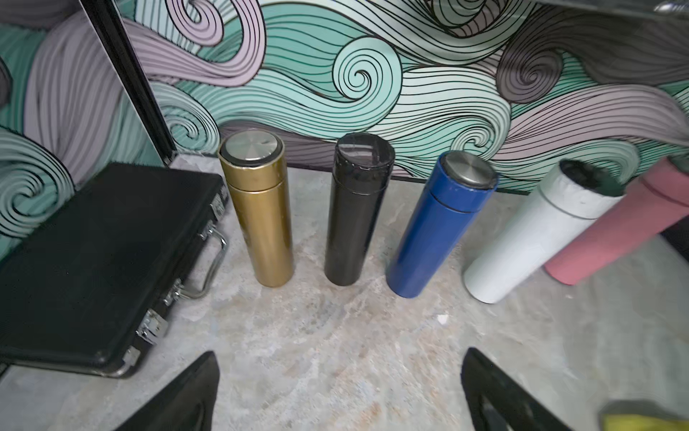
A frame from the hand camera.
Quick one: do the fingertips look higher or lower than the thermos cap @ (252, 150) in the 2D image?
Lower
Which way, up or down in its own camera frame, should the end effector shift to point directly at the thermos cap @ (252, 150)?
Up
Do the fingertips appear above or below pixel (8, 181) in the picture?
Below
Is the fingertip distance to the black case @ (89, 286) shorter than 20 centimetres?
No
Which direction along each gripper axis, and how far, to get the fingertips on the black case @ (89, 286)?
Left by 30.5 centimetres, down by 11.2 centimetres and forward by 16.5 centimetres
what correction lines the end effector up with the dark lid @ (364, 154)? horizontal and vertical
Right by 2.5 centimetres and up by 3.3 centimetres
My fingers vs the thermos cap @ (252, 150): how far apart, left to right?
Left by 8.4 centimetres
